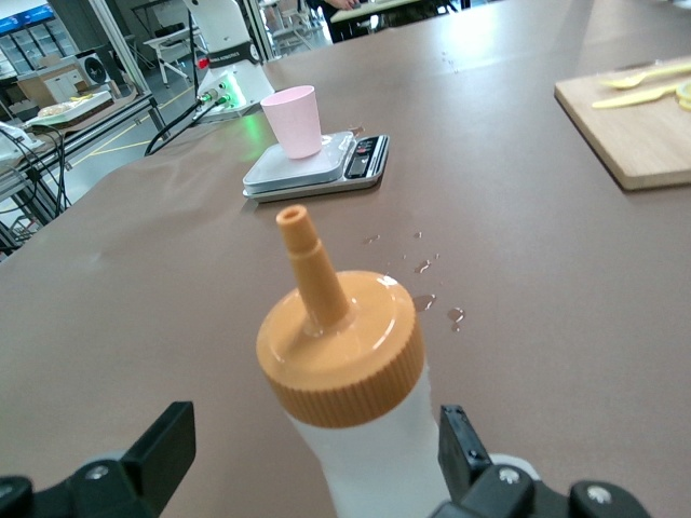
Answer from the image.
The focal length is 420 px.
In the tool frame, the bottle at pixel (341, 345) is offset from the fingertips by 0.3 inches to the right, 1.6 inches up and 1.7 inches back.
